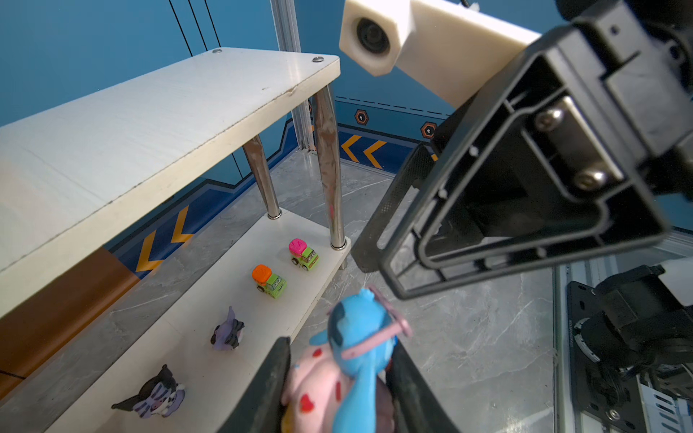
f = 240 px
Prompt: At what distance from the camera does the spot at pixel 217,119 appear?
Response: 176 millimeters.

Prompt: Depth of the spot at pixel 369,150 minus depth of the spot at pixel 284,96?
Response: 572 millimeters.

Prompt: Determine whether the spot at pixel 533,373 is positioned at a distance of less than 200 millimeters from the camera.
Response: No.

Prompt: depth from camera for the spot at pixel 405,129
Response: 664 millimeters.

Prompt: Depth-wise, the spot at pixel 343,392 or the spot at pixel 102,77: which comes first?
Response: The spot at pixel 343,392.

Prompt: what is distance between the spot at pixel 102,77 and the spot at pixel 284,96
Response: 403 millimeters.

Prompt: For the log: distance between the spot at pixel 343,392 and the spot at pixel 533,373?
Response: 439 millimeters.

